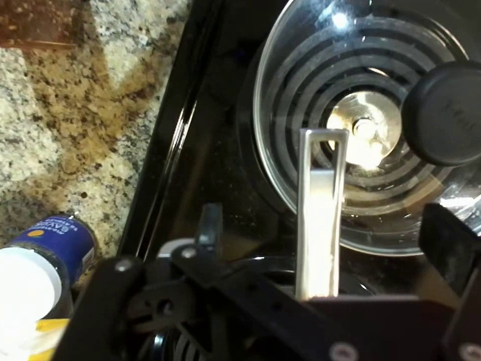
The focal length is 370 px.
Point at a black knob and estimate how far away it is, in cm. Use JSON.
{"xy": [456, 107], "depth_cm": 18.3}
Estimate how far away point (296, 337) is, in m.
0.073
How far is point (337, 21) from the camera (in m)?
0.243
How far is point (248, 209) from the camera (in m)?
0.300
